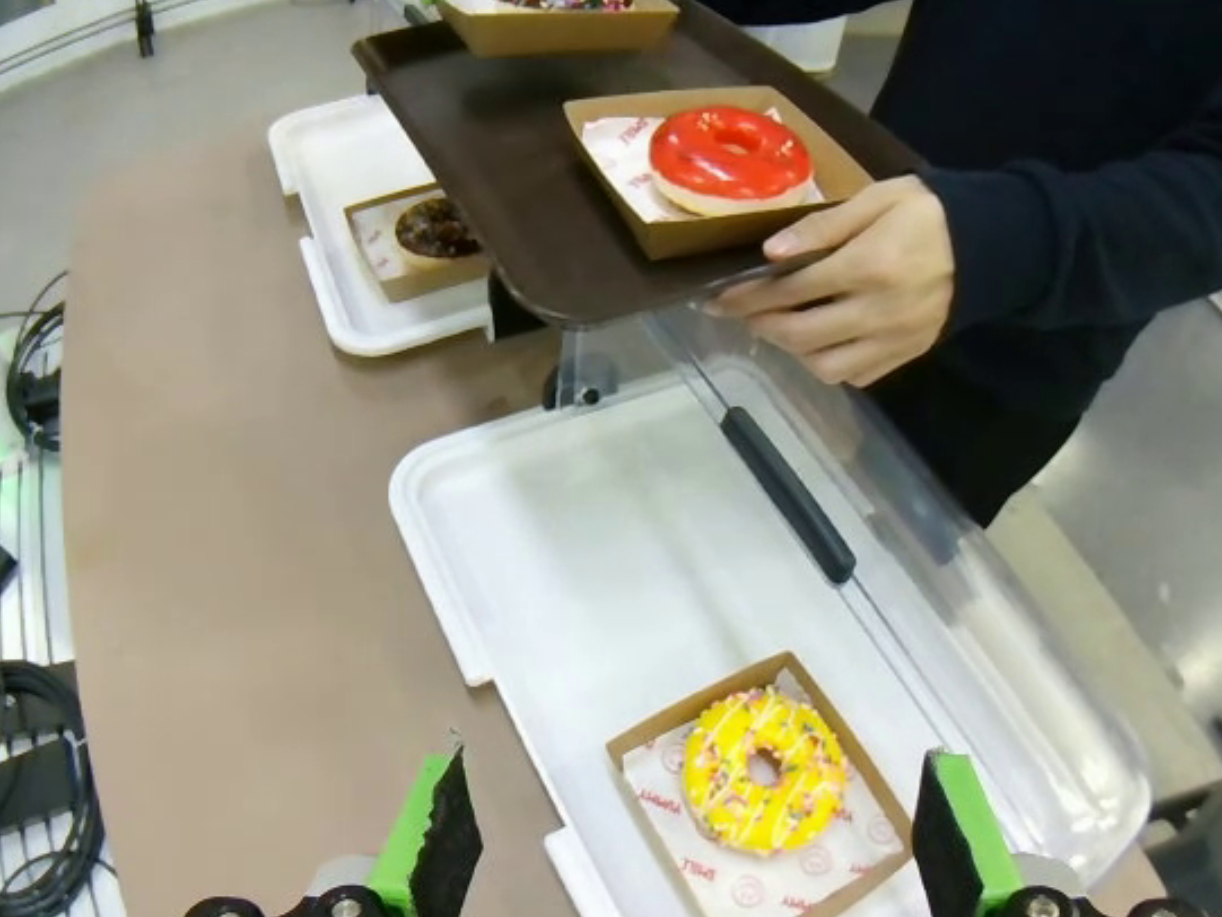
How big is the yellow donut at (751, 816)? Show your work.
True size ~ 9.1 cm
Edges: (683, 782), (842, 759)
Size in the image = sqrt((842 - 683)**2 + (782 - 759)**2) = 161 px
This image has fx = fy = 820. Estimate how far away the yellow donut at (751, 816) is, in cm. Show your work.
Depth = focal length * true size / size in the image = 820 * 9.1 / 161 = 46.3 cm
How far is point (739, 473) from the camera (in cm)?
58.9
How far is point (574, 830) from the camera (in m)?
0.43
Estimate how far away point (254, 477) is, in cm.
54.1
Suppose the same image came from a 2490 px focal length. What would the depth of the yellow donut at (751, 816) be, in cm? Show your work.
Depth = focal length * true size / size in the image = 2490 * 9.1 / 161 = 140.7 cm
